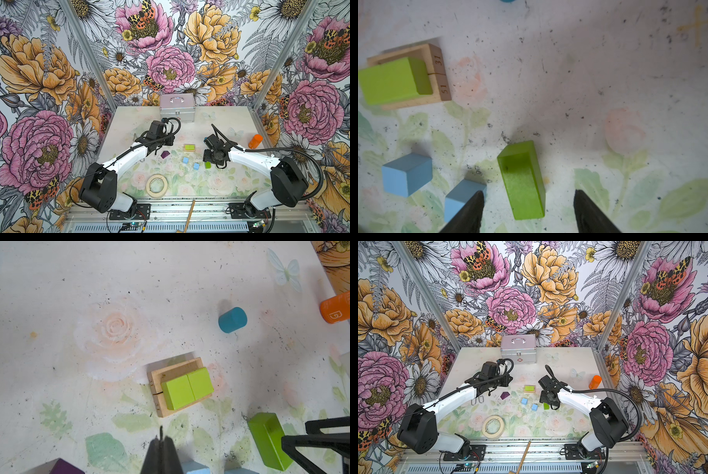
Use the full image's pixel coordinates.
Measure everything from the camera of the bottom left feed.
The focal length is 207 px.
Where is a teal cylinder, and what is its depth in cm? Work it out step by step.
Location: (233, 319)
Endpoints: (219, 326), (245, 314)
Span in pixels = sqrt((245 - 219)^2 + (326 - 314)^2) = 29 px
Actual span: about 4.2 cm
Depth = focal length * actual span / span in pixels = 207 * 4.2 / 29 = 30.0 cm
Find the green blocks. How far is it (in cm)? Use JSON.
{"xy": [186, 387], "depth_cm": 23.8}
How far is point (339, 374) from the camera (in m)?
0.428
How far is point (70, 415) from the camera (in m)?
0.209
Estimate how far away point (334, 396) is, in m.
0.402
